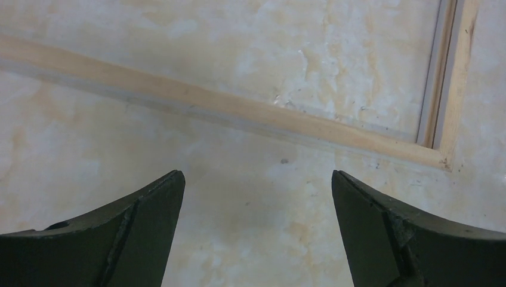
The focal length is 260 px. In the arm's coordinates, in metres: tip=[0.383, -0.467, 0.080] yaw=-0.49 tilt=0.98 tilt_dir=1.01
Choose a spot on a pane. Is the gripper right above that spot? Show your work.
Pane: pixel (327, 59)
Where the gripper would land: (249, 175)
Offset right in the picture ≈ 0.066 m
Offset up in the picture ≈ 0.097 m
Picture right, in the arm's axes = (cos(yaw), sin(yaw)) = (cos(-0.49), sin(-0.49)) = (0.882, -0.471)
Picture up, in the arm's axes = (-sin(yaw), cos(yaw)) = (0.471, 0.882)
Move = offset right × picture right + offset up × picture up = 0.066 × (0.882, -0.471) + 0.097 × (0.471, 0.882) = (0.104, 0.054) m
New position = tip + move = (0.383, -0.467) + (0.104, 0.054) = (0.487, -0.413) m
Length of the move = √(0.104² + 0.054²) = 0.117 m
Lined up (within 0.02 m)? 0.117 ≥ 0.02, so no
